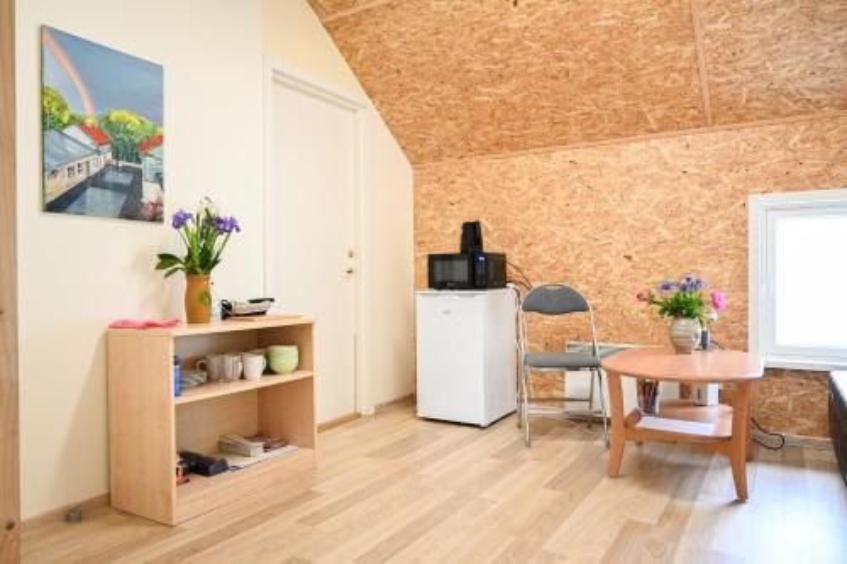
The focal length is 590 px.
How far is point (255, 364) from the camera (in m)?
2.588
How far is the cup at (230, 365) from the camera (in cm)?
256.8
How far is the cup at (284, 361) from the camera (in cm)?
270.3
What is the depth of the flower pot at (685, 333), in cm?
292.2
